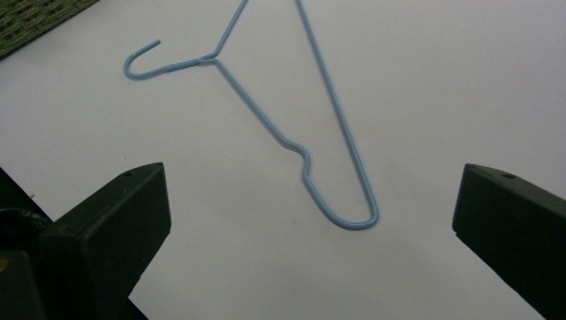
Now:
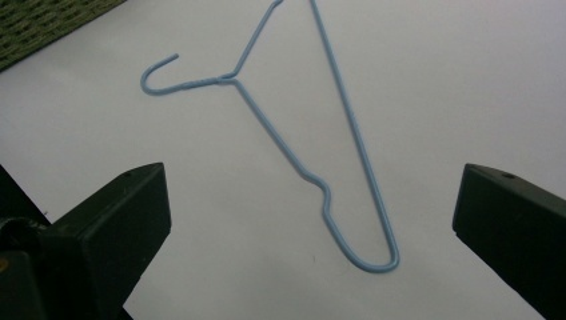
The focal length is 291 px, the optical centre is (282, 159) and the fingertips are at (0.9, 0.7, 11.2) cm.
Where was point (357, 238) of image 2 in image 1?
[336, 198]
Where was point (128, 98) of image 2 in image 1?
[112, 84]
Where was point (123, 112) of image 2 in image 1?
[107, 98]
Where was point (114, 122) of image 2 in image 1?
[98, 107]
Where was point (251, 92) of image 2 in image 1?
[232, 70]
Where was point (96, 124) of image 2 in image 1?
[81, 111]
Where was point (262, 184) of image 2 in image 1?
[243, 155]
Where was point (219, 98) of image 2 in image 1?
[201, 77]
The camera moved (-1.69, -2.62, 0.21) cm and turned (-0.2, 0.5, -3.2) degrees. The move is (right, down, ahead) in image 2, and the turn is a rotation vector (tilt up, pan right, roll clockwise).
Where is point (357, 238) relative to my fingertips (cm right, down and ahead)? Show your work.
Same point in image 1: (336, 198)
Lens distortion: small
Without the rotation = (336, 198) rotated by (0.2, -0.5, 3.2) degrees = (331, 200)
Disparity in y = 200 - 238 = -38 px
Pixels from centre = 200 - 159 = 41 px
Depth = (focal length × move down - pixels from centre × move ahead) / disparity = (291 × (-2.62) - 41 × 0.21) / (-38) = (-762.42 - 8.61) / (-38) = -771.03 / (-38) = 20.3 cm
Right of the camera = (x - centre x) × depth / focal length = (357 - 282) × 20.3 / 291 = 5.2 cm
Down from the camera = (y - centre y) × depth / focal length = (238 - 159) × 20.3 / 291 = 5.5 cm
Offset = (right, down, depth) - fingertips = (5.2, 5.5, 20.3) - (0.9, 0.7, 11.2) = (4.3, 4.8, 9.1) cm
Between the fingers? no
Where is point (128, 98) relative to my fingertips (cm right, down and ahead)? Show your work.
Same point in image 1: (112, 84)
Lens distortion: small
Without the rotation = (112, 84) rotated by (0.2, -0.5, 3.2) degrees = (113, 73)
Disparity in y = 73 - 98 = -25 px
Pixels from centre = 73 - 159 = -86 px
Depth = (focal length × move down - pixels from centre × move ahead) / disparity = (291 × (-2.62) - (-86) × 0.21) / (-25) = (-762.42 - (-18.06)) / (-25) = -744.36 / (-25) = 29.8 cm
Right of the camera ≈ -15.9 cm
Down from the camera ≈ -6.4 cm
Offset = (right, down, depth) - fingertips = (-15.9, -6.4, 29.8) - (0.9, 0.7, 11.2) = (-16.8, -7.1, 18.6) cm
Between the fingers? no
